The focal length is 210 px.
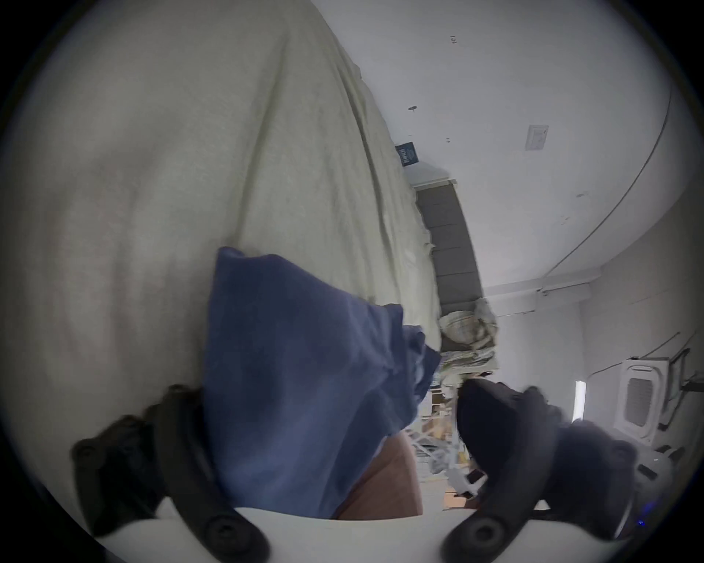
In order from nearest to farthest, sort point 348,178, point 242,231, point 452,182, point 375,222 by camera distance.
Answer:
1. point 242,231
2. point 348,178
3. point 375,222
4. point 452,182

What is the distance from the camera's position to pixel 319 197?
0.170 meters

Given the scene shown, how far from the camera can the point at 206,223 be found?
0.076 m

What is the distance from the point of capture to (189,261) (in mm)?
68

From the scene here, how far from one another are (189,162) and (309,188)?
0.102 m

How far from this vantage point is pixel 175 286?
0.201ft

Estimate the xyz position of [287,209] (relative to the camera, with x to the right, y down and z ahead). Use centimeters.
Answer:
(-4.4, -4.9, 13.0)

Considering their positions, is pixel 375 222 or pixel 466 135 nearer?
pixel 375 222

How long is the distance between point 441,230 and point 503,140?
743mm

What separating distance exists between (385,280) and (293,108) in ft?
0.886

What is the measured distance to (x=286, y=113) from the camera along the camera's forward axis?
5.14 inches

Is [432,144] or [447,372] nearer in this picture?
[447,372]

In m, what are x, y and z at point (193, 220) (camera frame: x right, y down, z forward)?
(-0.068, -0.026, 0.070)

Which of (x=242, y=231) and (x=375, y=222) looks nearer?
(x=242, y=231)

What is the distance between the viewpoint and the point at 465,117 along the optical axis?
77.5 cm

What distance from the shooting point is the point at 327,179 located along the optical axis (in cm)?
18.9

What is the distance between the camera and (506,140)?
853 mm

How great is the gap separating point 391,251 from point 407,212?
1.384ft

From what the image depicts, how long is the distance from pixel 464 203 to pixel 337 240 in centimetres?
174.7

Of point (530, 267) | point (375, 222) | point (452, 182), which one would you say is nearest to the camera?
point (375, 222)

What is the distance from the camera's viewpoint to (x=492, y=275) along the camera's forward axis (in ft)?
10.816

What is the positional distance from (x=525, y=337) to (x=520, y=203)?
112.70 inches

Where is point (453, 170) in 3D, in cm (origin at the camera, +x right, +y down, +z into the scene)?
(68.5, -75.4, 118.6)
